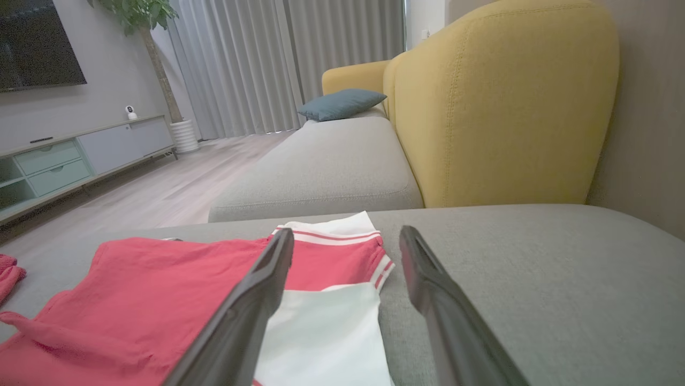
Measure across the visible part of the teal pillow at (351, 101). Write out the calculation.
True size ~ 53.7 cm
Endpoints: (303, 116), (380, 93)
Apparent size = sqrt((380 - 303)**2 + (116 - 93)**2) = 80 px
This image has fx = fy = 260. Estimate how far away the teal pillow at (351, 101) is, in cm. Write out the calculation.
Distance = focal length * true size / apparent size = 260 * 53.7 / 80 = 174.5 cm
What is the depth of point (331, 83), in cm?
270.3
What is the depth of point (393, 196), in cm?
63.0
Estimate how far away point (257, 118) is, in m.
3.816
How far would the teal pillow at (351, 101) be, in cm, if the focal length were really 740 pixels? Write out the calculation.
Distance = focal length * true size / apparent size = 740 * 53.7 / 80 = 496.7 cm
